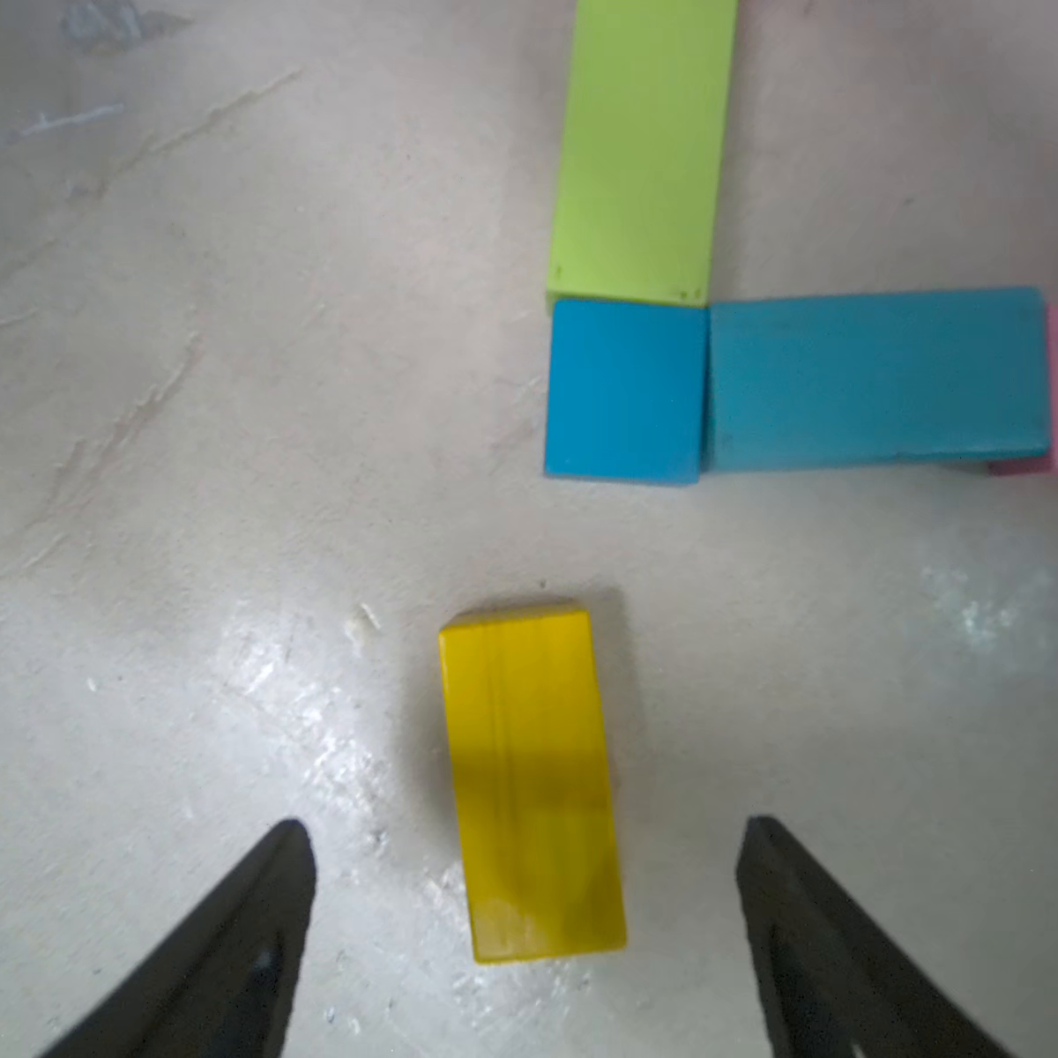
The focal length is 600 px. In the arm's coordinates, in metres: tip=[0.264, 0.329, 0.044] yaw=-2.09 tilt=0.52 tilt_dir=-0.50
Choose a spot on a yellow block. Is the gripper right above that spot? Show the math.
Yellow block: at (528, 778)
Spot straight below the gripper: (531, 817)
Offset right in the picture ~ -0.001 m
Offset up in the picture ~ 0.006 m
Picture right, in the arm's axes = (cos(yaw), sin(yaw)) = (cos(-2.09), sin(-2.09)) = (-0.496, -0.868)
Picture up, in the arm's axes = (-sin(yaw), cos(yaw)) = (0.868, -0.496)
Move = offset right * picture right + offset up * picture up = -0.001 * (-0.496, -0.868) + 0.006 * (0.868, -0.496) = (0.006, -0.002) m
Goal = tip + move = (0.264, 0.329) + (0.006, -0.002) = (0.270, 0.327) m
Length of the move = sqrt(0.006**2 + (-0.002)**2) = 0.006 m
Lined up (within 0.02 m)? 0.006 < 0.02, so yes
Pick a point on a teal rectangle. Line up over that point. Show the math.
Teal rectangle: at (874, 382)
Spot straight below the gripper: (531, 817)
Offset right in the picture ~ 0.063 m
Offset up in the picture ~ 0.076 m
Picture right, in the arm's axes = (cos(yaw), sin(yaw)) = (cos(-2.09), sin(-2.09)) = (-0.496, -0.868)
Picture up, in the arm's axes = (-sin(yaw), cos(yaw)) = (0.868, -0.496)
Move = offset right * picture right + offset up * picture up = 0.063 * (-0.496, -0.868) + 0.076 * (0.868, -0.496) = (0.035, -0.092) m
Goal = tip + move = (0.264, 0.329) + (0.035, -0.092) = (0.299, 0.237) m
Length of the move = sqrt(0.035**2 + (-0.092)**2) = 0.098 m
Lined up to begin with (within 0.02 m)? 0.098 >= 0.02, so no
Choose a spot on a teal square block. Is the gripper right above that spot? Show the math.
Teal square block: at (623, 390)
Spot straight below the gripper: (531, 817)
Offset right in the picture ~ 0.016 m
Offset up in the picture ~ 0.075 m
Picture right, in the arm's axes = (cos(yaw), sin(yaw)) = (cos(-2.09), sin(-2.09)) = (-0.496, -0.868)
Picture up, in the arm's axes = (-sin(yaw), cos(yaw)) = (0.868, -0.496)
Move = offset right * picture right + offset up * picture up = 0.016 * (-0.496, -0.868) + 0.075 * (0.868, -0.496) = (0.057, -0.051) m
Goal = tip + move = (0.264, 0.329) + (0.057, -0.051) = (0.321, 0.278) m
Length of the move = sqrt(0.057**2 + (-0.051)**2) = 0.076 m
Lined up (within 0.02 m)? 0.076 >= 0.02, so no
